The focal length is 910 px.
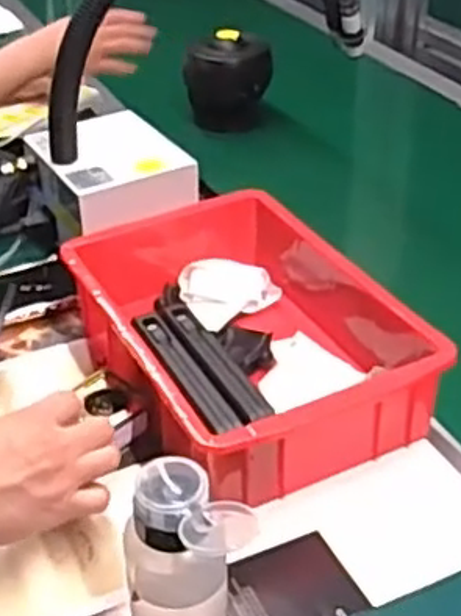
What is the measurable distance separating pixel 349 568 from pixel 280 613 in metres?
0.057

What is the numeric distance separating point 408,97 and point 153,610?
112.1 centimetres

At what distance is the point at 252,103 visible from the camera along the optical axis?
1.167m

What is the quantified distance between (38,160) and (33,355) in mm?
213

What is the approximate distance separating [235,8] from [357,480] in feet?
3.097

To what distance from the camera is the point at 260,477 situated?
64.2cm

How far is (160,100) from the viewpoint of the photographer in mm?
1363

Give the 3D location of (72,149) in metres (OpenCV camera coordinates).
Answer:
(-0.151, -0.152, 0.859)

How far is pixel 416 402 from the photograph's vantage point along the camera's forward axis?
2.232 ft

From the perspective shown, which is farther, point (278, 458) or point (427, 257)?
point (427, 257)

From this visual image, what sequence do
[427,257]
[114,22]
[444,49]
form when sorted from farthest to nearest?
[427,257]
[444,49]
[114,22]

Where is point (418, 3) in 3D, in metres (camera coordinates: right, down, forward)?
(0.279, -0.454, 1.366)

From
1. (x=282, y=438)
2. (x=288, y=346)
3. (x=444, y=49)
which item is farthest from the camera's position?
(x=444, y=49)

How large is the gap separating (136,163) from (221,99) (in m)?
0.338

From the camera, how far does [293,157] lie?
4.552 ft

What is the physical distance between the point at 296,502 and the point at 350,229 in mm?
1022

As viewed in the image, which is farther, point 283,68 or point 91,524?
point 283,68

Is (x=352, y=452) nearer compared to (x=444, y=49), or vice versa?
(x=352, y=452)

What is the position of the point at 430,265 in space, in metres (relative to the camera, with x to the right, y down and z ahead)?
(0.334, -0.074, 1.563)

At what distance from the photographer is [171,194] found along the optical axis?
0.869 meters

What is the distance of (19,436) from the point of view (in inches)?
22.67

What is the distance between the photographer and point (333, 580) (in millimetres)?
607

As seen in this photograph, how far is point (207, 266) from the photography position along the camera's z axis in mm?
836
